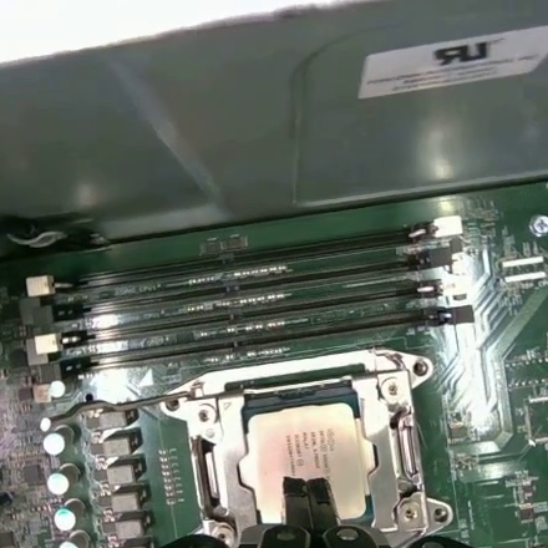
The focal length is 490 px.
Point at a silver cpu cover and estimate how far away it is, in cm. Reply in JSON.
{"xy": [366, 451], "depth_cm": 17.9}
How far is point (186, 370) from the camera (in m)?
0.19
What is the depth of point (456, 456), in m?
0.18
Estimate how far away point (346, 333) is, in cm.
18.4
